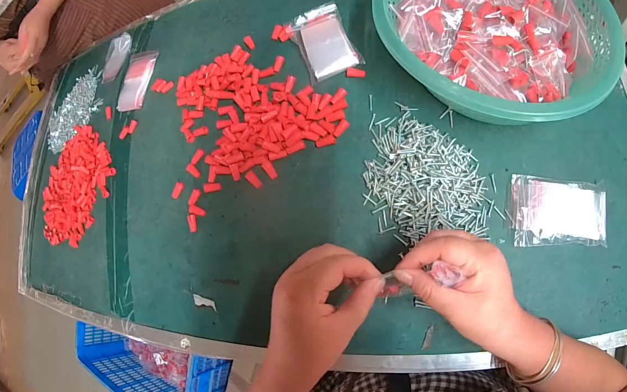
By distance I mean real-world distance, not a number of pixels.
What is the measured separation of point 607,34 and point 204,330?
585 mm

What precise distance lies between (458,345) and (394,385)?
83mm

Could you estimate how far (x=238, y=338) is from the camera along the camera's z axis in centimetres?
37.6

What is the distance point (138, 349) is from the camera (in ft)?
4.034

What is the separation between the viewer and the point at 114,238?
468mm

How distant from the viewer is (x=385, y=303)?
336 millimetres

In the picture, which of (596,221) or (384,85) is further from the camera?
(384,85)

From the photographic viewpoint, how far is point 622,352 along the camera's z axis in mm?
314

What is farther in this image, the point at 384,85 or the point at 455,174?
the point at 384,85

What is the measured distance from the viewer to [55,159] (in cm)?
56.6

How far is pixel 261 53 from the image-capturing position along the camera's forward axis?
17.95 inches

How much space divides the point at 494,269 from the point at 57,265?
2.288 ft

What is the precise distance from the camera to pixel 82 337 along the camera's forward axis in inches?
40.02

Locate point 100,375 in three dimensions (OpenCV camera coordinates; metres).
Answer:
(-0.824, 0.652, 0.964)

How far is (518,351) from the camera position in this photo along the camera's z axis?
22.1 centimetres

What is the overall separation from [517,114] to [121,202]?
53.4 cm

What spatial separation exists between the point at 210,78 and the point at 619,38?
0.517m

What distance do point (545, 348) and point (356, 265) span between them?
0.599 feet

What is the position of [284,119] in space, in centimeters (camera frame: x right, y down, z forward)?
(-3.5, -9.0, 39.6)

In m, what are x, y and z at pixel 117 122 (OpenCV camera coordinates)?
(-0.349, -0.127, 0.520)
